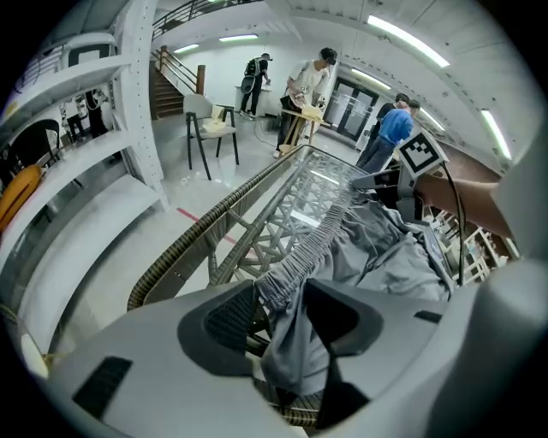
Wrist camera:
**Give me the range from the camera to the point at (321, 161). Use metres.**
0.394 metres

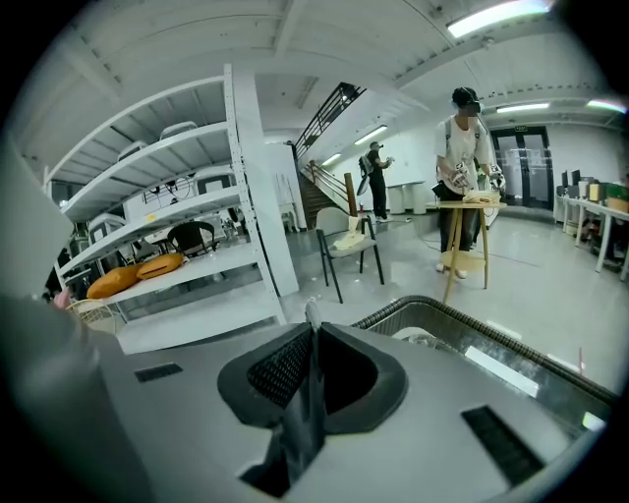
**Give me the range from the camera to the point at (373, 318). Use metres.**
0.187 metres

